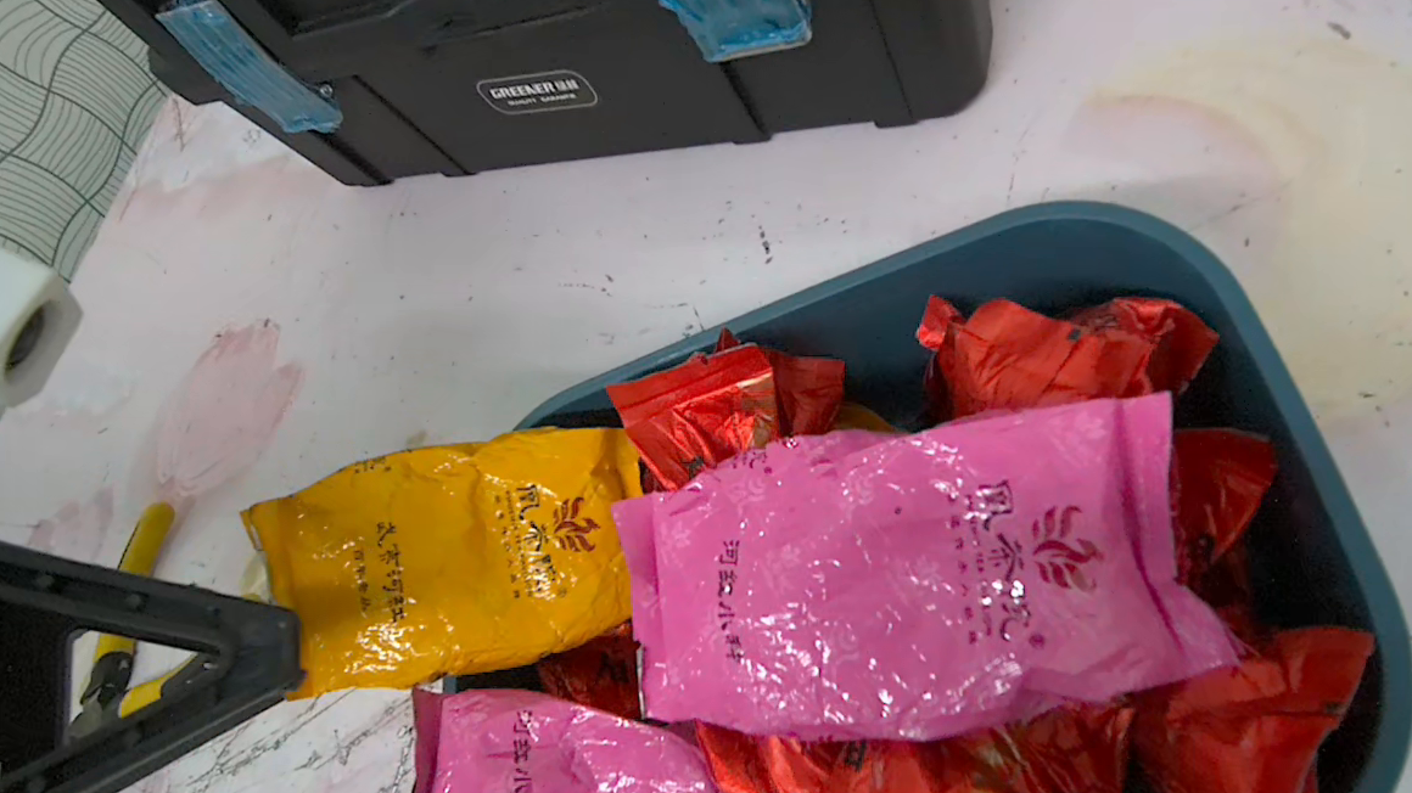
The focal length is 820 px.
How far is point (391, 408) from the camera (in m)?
0.414
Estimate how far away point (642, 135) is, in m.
0.392
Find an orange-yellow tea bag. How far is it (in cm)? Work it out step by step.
Pixel: (447, 558)
Endpoints: (433, 448), (476, 671)
Size in pixels = sqrt((476 - 433)**2 + (671 - 448)**2) = 227 px
Actual size ~ 6.3 cm
Depth = focal length * actual size / size in pixels = 820 * 6.3 / 227 = 22.8 cm
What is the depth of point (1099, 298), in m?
0.243
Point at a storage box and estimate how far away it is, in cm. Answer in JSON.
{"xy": [1064, 254], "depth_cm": 23.9}
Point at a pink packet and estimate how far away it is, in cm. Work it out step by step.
Pixel: (925, 584)
Endpoints: (635, 626), (1174, 537)
Size in pixels = sqrt((1174 - 635)**2 + (626 - 537)**2) = 546 px
Actual size ~ 12.4 cm
Depth = focal length * actual size / size in pixels = 820 * 12.4 / 546 = 18.6 cm
